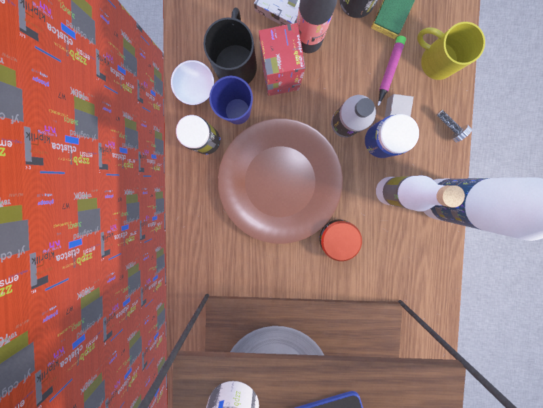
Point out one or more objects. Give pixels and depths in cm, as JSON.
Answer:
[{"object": "box", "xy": [282, 58], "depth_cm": 51.0}, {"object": "jar", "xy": [197, 134], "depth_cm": 52.7}, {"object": "bowl", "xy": [192, 82], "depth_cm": 63.3}, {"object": "bottle", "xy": [353, 116], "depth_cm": 52.8}]

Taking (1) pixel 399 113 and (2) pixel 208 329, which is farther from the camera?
(2) pixel 208 329

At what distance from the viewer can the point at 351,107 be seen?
52.7 cm

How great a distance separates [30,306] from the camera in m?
0.47

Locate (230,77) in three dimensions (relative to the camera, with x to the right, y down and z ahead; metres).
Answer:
(-0.073, -0.224, 0.537)

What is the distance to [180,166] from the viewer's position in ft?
2.13

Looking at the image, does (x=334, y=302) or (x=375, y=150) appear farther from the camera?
(x=334, y=302)

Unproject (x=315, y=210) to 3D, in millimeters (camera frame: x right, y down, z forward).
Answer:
(93, 14, 646)

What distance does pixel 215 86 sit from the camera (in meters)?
0.54

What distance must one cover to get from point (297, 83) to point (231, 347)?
57.1 cm

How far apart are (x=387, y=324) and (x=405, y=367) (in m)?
0.23

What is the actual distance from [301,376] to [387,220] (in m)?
0.37

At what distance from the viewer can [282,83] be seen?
56.9 cm

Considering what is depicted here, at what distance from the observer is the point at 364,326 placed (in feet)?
2.17

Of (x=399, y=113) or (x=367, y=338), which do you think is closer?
(x=399, y=113)

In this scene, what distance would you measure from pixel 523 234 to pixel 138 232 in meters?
0.84

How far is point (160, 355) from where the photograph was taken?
103.9 centimetres

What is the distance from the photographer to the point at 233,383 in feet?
1.42
